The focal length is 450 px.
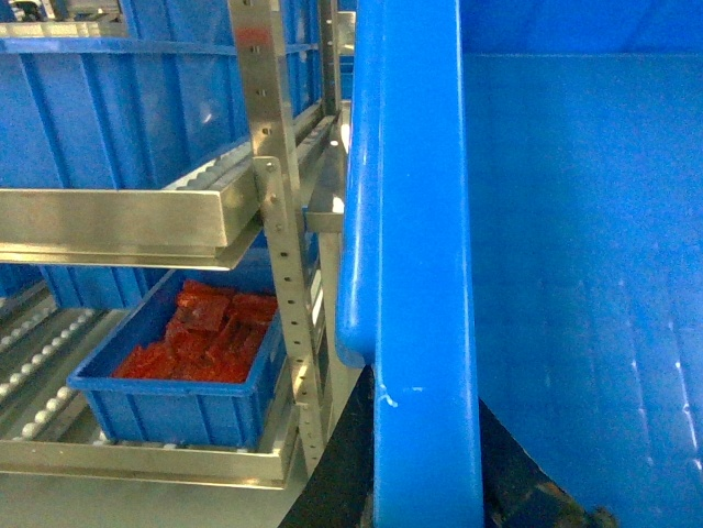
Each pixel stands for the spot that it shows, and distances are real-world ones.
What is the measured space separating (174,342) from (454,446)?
1.075 meters

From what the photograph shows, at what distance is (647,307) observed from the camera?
227 mm

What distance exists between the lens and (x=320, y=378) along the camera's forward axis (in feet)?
3.126

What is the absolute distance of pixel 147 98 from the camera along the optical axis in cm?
51.4

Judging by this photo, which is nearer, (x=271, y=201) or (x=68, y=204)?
(x=68, y=204)

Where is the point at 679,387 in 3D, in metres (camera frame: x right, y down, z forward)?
(0.156, 0.056, 0.218)

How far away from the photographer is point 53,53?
1.480 feet

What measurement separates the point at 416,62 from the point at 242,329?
108.5cm

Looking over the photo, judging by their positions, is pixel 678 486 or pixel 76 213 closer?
pixel 678 486

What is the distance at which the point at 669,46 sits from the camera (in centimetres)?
25.9

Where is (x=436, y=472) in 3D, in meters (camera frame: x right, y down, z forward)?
(0.010, 0.028, 0.062)

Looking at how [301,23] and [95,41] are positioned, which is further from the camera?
[301,23]

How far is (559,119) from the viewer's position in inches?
10.14

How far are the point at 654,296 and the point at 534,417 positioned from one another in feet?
0.300

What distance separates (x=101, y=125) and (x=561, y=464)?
52.9 centimetres

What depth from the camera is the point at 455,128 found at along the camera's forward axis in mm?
75

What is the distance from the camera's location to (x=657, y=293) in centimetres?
23.0
